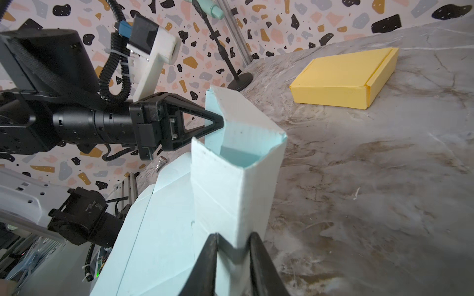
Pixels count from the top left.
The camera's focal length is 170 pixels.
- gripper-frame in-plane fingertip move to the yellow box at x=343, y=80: Right 20.0 cm / up 5.1 cm.
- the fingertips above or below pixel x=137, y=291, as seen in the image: Above.
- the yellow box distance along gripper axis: 25.0 cm.
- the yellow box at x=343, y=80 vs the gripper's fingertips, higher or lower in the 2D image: Higher.
